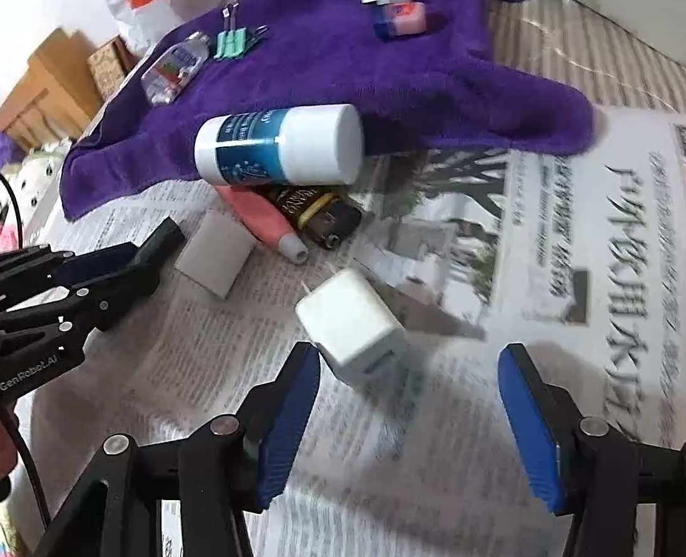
[request] From the point at (438,287), how far is the white charger at pixel (351,328)? In centimeters, please.
[reply] roughly 4.1 centimeters
[request] From the point at (626,185), how far is the point at (590,117)? In centimeters, please.
[reply] roughly 3.3 centimeters
[request] From the point at (571,447), how far is the point at (296,157)? In centimeters, please.
[reply] roughly 13.9 centimeters
[request] From the point at (137,396), how far is the point at (198,145)? In centimeters, please.
[reply] roughly 12.4 centimeters
